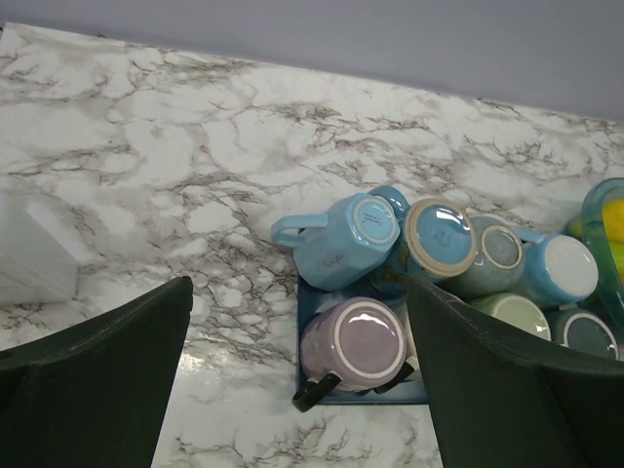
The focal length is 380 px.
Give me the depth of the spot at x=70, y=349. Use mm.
81 mm.
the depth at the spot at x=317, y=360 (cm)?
The camera is 36.4 cm from the spot at x=317, y=360.
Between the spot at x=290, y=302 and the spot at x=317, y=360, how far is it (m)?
That's roughly 0.092 m.
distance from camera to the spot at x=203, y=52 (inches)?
It's roughly 21.2 in from the lens.
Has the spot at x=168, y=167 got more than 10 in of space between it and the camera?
yes
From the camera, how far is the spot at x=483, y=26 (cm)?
It's about 52.4 cm away.
